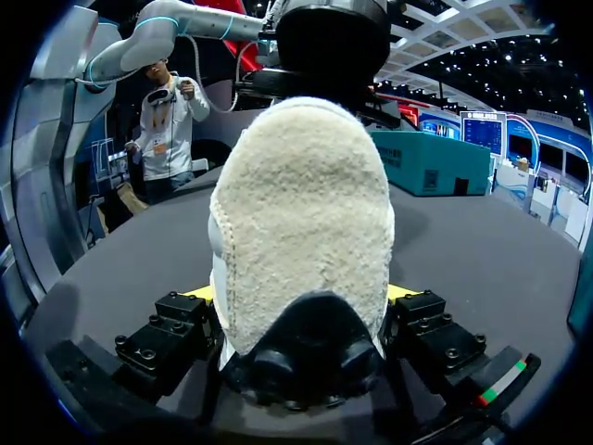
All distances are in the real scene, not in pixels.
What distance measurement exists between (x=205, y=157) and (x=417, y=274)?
8.840ft

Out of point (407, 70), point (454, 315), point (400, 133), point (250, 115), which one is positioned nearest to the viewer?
point (454, 315)

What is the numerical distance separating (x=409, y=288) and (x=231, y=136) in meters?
2.628

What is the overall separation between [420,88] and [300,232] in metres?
6.784

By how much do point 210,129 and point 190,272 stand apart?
262.4 cm

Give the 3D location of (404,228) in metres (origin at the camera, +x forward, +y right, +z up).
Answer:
(0.242, 0.142, -0.021)

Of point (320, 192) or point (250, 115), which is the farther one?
point (250, 115)

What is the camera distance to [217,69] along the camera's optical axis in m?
2.359

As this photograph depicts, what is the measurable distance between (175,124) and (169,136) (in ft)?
0.301

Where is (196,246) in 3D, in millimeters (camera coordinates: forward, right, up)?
(216, -127, -40)

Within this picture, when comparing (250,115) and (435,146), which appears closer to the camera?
(435,146)

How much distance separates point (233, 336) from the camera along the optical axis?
0.055 meters

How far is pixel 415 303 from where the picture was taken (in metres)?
0.067

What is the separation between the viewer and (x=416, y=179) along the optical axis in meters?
0.375

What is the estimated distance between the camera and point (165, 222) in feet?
0.922

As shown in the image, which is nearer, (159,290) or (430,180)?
(159,290)

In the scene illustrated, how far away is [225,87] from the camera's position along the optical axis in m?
2.156

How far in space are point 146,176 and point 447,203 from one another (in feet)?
5.126

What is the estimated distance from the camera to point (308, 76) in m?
0.123

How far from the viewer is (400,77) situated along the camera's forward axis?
4.255m

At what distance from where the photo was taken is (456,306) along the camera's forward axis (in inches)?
4.25

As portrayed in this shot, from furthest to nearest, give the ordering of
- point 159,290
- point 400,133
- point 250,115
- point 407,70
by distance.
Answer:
point 407,70, point 250,115, point 400,133, point 159,290

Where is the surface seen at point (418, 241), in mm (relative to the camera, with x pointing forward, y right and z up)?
(209, 145, -35)
